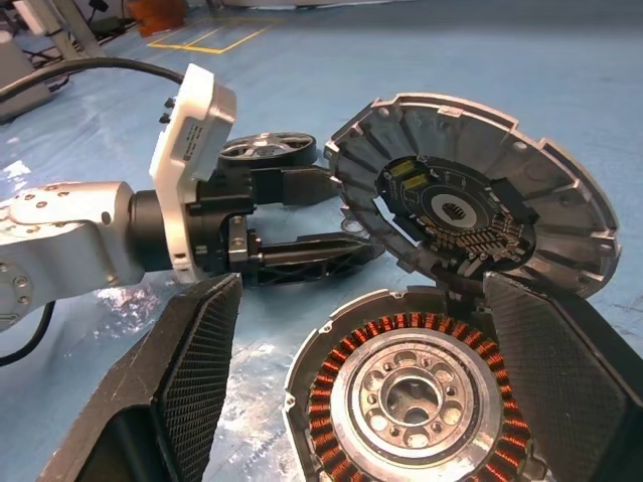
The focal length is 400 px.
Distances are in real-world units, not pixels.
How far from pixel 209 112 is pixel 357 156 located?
0.089 metres

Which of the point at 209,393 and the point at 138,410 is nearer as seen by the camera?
the point at 138,410

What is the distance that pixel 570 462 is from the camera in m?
0.070

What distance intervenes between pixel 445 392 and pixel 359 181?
0.084m

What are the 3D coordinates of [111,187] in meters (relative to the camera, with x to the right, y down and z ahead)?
(-0.117, -0.030, 0.218)

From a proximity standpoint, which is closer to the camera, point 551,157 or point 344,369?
point 551,157

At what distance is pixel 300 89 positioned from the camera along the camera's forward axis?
497 mm

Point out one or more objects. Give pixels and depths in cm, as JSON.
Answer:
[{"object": "motor housing", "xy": [412, 393], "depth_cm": 15.8}, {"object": "lid", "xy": [472, 199], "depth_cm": 12.2}]

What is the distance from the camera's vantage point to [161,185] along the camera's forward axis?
20.2 centimetres

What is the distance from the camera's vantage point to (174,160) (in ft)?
0.646

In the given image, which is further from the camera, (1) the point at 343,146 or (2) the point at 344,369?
(2) the point at 344,369

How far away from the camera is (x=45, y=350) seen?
248mm

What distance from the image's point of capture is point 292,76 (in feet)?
1.757

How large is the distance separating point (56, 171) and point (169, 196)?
1.269 feet

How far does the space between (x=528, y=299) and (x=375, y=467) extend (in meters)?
0.088

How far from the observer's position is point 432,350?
0.158 metres

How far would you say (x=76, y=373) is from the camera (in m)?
0.228

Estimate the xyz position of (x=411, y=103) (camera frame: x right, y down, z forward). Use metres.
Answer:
(0.023, -0.035, 0.101)
